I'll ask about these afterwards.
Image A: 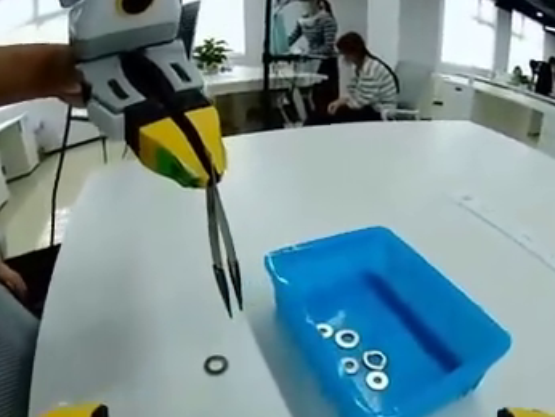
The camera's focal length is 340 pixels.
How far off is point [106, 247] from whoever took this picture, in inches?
About 15.5 inches.
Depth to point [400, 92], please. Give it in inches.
That's 87.1 inches.
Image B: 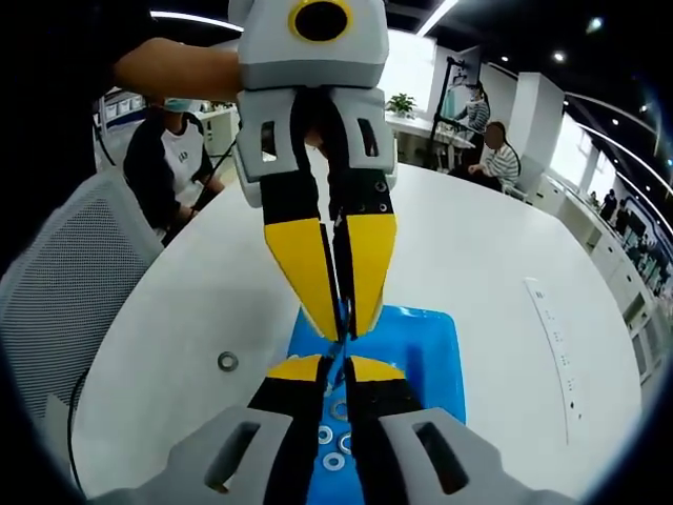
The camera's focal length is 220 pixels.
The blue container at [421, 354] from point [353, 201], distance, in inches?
Somewhere around 6.3 inches.
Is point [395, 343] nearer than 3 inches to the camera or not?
no
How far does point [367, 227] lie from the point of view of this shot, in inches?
Depth: 3.3 inches.
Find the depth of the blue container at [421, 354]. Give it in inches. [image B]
Approximately 7.0 inches.
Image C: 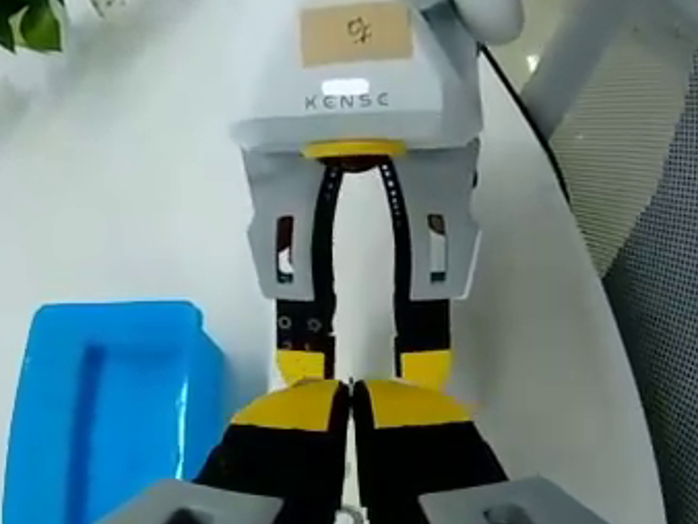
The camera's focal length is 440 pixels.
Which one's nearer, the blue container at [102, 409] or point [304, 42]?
That would be point [304, 42].
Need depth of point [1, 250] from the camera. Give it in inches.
About 12.9 inches from the camera.
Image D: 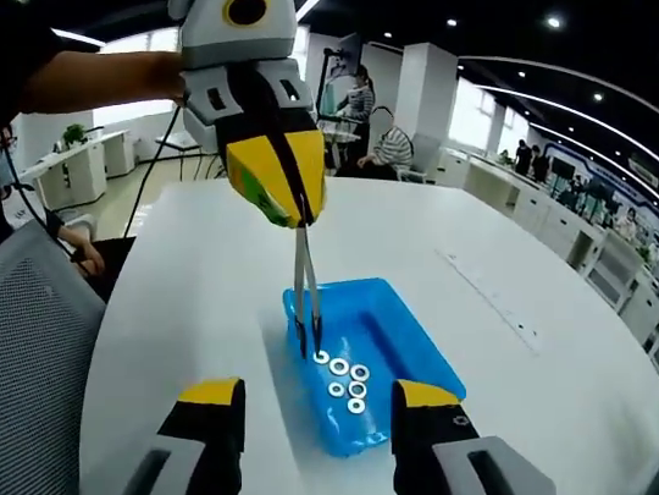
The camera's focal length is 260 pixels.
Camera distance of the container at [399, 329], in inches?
The container at [399, 329] sits about 10.2 inches away.
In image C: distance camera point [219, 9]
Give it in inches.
20.8 inches or so.
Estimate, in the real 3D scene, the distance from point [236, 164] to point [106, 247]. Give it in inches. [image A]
Somewhere around 12.0 inches.
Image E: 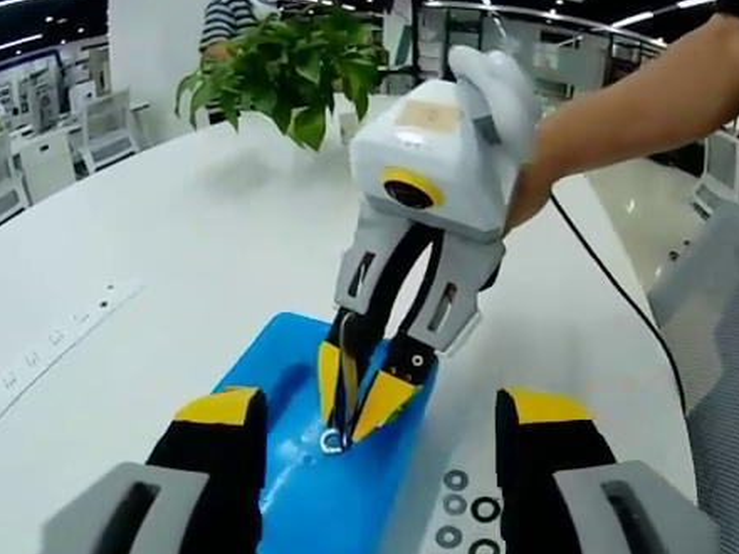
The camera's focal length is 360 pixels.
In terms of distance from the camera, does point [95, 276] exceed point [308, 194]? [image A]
no
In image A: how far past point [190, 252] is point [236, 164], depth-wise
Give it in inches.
10.0 inches.
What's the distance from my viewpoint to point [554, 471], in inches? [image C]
It's 7.7 inches away.
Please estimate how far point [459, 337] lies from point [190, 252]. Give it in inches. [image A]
Estimated: 11.4 inches.
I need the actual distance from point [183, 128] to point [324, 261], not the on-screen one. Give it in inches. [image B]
About 32.0 inches, straight-line.
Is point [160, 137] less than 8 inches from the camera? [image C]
no
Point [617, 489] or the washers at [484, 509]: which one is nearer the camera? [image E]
Point [617, 489], it seems.
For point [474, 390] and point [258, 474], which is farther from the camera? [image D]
That would be point [474, 390].
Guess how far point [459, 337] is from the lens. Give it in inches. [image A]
About 8.5 inches from the camera.
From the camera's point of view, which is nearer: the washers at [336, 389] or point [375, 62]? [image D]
The washers at [336, 389] is closer to the camera.
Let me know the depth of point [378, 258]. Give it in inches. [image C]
I'd say 11.1 inches.
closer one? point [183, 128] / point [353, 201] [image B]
Point [353, 201], I think.
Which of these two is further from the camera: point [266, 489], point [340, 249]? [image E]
Point [340, 249] is more distant.
